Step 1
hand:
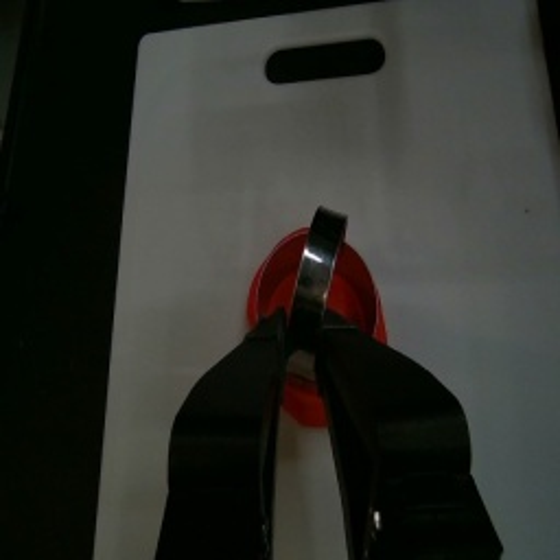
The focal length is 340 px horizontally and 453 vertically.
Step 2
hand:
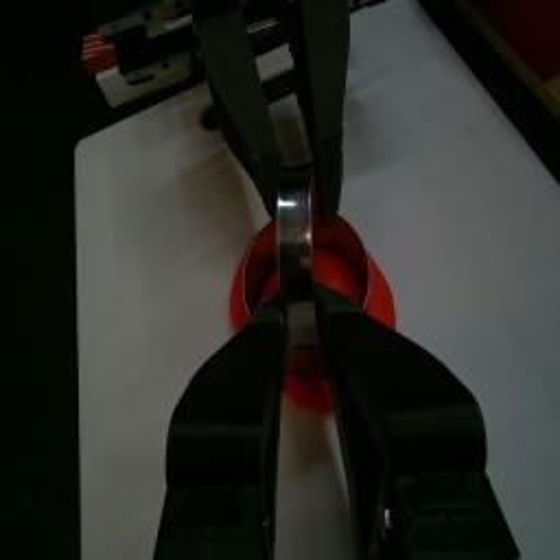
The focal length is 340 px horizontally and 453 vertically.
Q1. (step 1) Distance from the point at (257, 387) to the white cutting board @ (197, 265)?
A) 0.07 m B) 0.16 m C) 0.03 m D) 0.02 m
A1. B

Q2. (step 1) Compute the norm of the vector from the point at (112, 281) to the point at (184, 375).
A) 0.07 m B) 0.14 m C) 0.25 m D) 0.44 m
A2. A

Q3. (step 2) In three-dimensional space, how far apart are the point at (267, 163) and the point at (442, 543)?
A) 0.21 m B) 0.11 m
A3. B

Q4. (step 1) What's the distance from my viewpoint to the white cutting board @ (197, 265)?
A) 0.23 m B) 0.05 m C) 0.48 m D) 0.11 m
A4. A

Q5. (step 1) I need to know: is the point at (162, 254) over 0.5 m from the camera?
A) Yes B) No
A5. B

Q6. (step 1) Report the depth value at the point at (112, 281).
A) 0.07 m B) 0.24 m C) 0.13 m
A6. B

